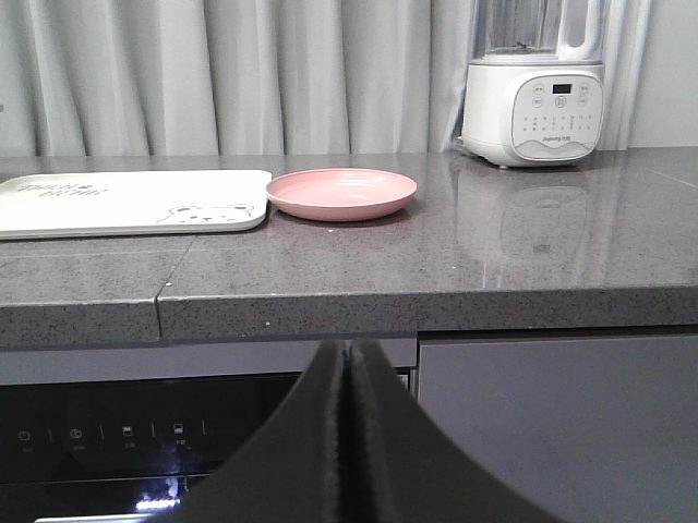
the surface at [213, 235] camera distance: 60.3 centimeters
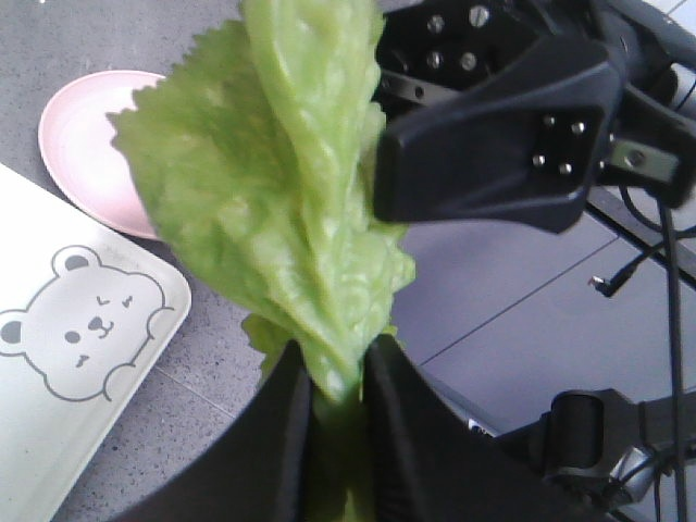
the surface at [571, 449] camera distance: 46.9 centimeters
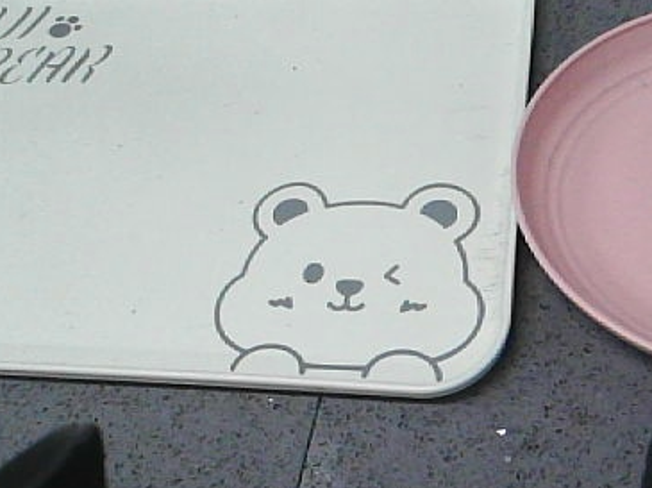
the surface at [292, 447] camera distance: 34.5 centimeters
